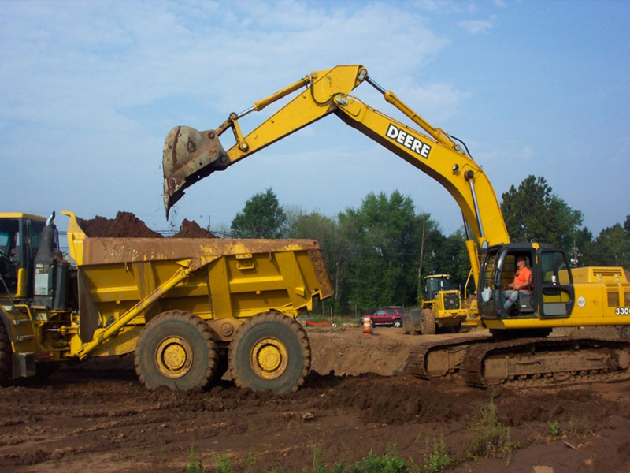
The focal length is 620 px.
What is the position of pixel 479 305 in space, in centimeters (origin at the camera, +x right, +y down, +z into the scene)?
(280, 117, 1059)

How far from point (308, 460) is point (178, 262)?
4381mm

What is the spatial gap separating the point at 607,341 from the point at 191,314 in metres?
7.27

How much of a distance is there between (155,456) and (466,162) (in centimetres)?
756

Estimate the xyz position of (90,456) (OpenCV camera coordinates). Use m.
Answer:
(-2.18, 2.14, 6.04)

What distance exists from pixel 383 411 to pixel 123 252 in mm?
4434

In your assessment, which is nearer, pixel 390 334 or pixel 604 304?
pixel 604 304

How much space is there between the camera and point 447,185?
1138 centimetres

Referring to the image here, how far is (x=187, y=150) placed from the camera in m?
9.82

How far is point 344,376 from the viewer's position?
11.6 m

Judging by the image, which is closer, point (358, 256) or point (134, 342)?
point (134, 342)

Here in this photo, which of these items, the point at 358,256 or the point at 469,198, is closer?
the point at 469,198

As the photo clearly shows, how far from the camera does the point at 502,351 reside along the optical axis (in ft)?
34.0

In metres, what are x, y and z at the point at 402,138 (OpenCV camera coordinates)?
(1.54, -1.73, 11.01)

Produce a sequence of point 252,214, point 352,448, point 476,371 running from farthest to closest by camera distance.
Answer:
point 252,214
point 476,371
point 352,448

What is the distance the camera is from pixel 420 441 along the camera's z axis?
662cm

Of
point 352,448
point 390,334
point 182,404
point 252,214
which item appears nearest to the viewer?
point 352,448

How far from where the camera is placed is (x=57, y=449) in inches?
242

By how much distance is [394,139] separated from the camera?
11.0 meters

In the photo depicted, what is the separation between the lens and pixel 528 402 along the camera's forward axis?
8.62 meters

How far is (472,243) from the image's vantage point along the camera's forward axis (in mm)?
11375

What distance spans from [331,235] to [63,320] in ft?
161

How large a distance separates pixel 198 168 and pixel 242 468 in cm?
541
